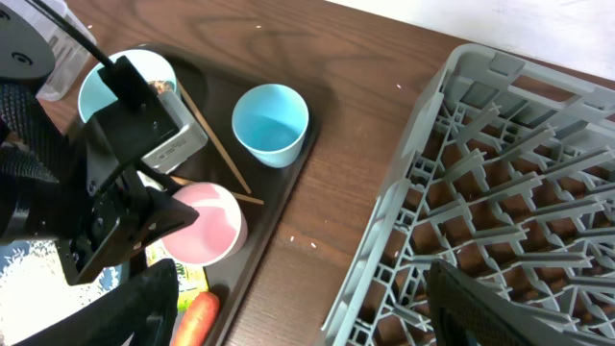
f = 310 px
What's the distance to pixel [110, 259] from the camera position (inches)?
8.3 in
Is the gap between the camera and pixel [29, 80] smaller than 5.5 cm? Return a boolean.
false
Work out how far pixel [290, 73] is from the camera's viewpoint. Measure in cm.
42.7 cm
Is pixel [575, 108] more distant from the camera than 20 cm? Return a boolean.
true
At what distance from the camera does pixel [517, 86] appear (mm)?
354 mm
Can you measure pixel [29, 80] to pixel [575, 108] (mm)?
435 mm
